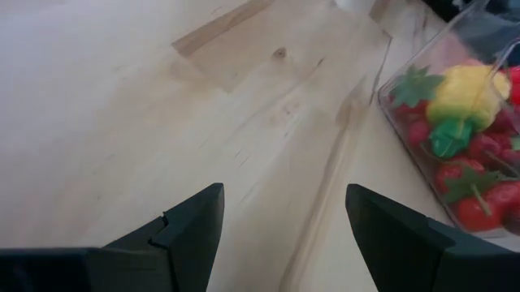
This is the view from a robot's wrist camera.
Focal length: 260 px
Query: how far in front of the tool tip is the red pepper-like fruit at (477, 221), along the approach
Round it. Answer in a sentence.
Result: The forward distance from the fingertips along the tool axis to the red pepper-like fruit at (477, 221) is 7cm.
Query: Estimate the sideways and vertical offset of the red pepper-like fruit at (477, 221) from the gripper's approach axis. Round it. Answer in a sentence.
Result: In the tool frame, pointing the fingers straight at the red pepper-like fruit at (477, 221) calls for a shift of 15cm right and 6cm down.
